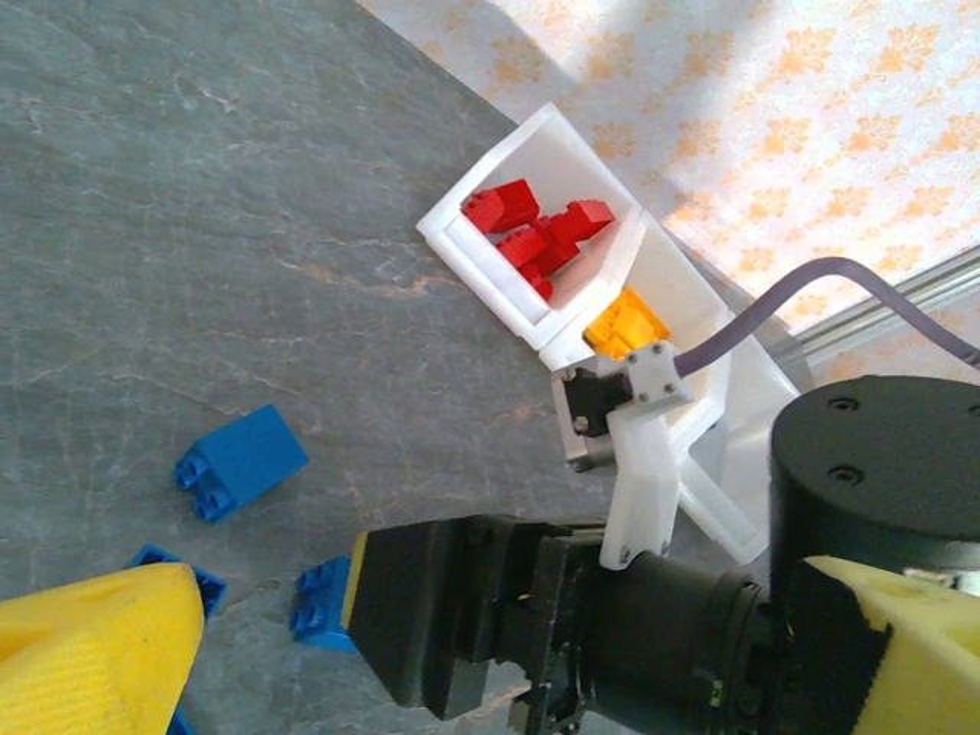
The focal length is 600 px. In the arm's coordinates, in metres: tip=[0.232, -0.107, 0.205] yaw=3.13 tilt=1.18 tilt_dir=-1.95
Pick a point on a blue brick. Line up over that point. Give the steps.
Blue brick: pixel (236, 463)
Going straight down, the gripper lands at: (147, 694)
Error right in the picture ≈ 0.003 m
Error up in the picture ≈ 0.083 m
Picture right, in the arm's axes = (cos(yaw), sin(yaw)) = (cos(3.13), sin(3.13)) = (-1.000, 0.012)
Picture up, in the arm's axes = (-sin(yaw), cos(yaw)) = (-0.012, -1.000)
Move = error right · picture right + error up · picture up = 0.003 · (-1.000, 0.012) + 0.083 · (-0.012, -1.000) = (-0.004, -0.083) m
Target = tip + move = (0.232, -0.107) + (-0.004, -0.083) = (0.228, -0.190) m
Length of the move = √((-0.004)² + (-0.083)²) = 0.083 m
Already lined up (within 0.02 m)? 0.083 ≥ 0.02, so no
